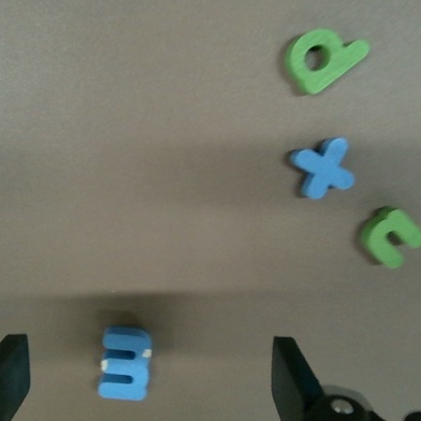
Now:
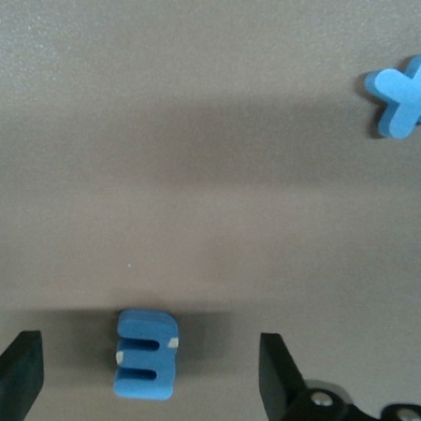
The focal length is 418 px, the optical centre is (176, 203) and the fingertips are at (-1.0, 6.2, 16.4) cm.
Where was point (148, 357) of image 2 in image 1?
[127, 365]
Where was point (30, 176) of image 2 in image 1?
[36, 197]
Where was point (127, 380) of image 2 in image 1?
[109, 384]
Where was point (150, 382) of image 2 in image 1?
[128, 386]
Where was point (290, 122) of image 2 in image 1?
[236, 180]
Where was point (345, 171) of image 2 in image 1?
[278, 219]
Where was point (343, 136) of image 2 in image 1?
[276, 195]
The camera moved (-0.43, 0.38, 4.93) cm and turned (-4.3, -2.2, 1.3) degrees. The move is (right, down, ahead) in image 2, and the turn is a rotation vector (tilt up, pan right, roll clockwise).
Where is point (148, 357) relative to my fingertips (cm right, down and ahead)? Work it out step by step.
Same point in image 1: (127, 365)
Lens distortion: small
With the camera's turn undone = (127, 365) rotated by (4.3, 2.2, -1.3) degrees = (147, 330)
Disparity in y = 330 - 357 = -27 px
Pixels from centre = 330 - 203 = 127 px
Depth = (focal length × move down - pixels from centre × move ahead) / disparity = (418 × 0.38 - 127 × 4.93) / (-27) = (158.84 - 626.11) / (-27) = -467.27 / (-27) = 17.3 cm
Right of the camera = (x - centre x) × depth / focal length = (148 - 176) × 17.3 / 418 = -1.2 cm
Down from the camera = (y - centre y) × depth / focal length = (357 - 203) × 17.3 / 418 = 6.4 cm
From the fingertips = (right, down, depth) - fingertips = (-1.2, 6.4, 17.3) - (-1.0, 6.2, 16.4) = (-0.2, 0.2, 0.9) cm
Would the fingertips close on that exact spot? maybe
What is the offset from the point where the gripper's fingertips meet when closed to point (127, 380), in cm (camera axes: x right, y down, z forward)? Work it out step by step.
Same point in image 1: (109, 384)
Lens distortion: small
With the camera's turn undone = (109, 384) rotated by (4.3, 2.2, -1.3) degrees = (131, 348)
Disparity in y = 348 - 380 = -32 px
Pixels from centre = 348 - 203 = 145 px
Depth = (focal length × move down - pixels from centre × move ahead) / disparity = (418 × 0.38 - 145 × 4.93) / (-32) = (158.84 - 714.85) / (-32) = -556.01 / (-32) = 17.4 cm
Right of the camera = (x - centre x) × depth / focal length = (127 - 176) × 17.4 / 418 = -2.0 cm
Down from the camera = (y - centre y) × depth / focal length = (380 - 203) × 17.4 / 418 = 7.4 cm
From the fingertips = (right, down, depth) - fingertips = (-2.0, 7.4, 17.4) - (-1.0, 6.2, 16.4) = (-1.0, 1.2, 1.0) cm
Would the fingertips close on that exact spot? maybe
